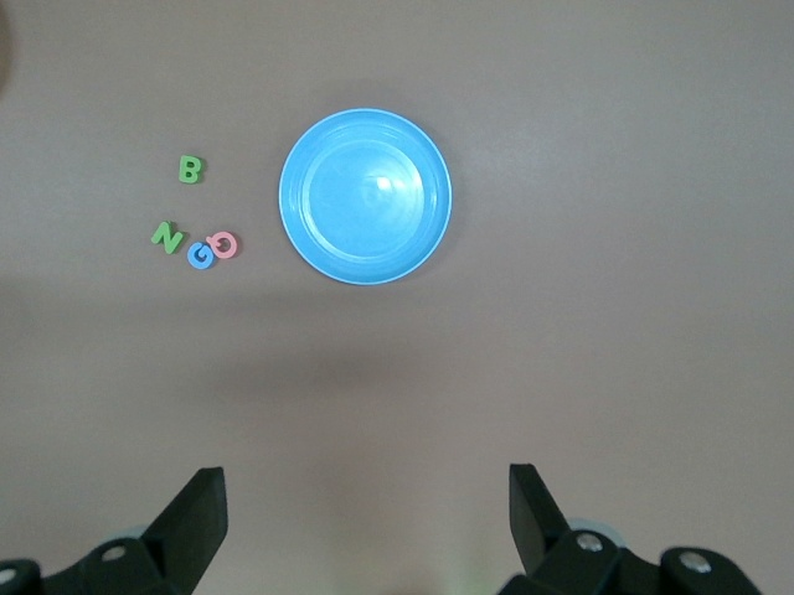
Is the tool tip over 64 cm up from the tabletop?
no
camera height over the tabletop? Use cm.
58.0 cm
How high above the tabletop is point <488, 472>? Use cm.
0.0 cm
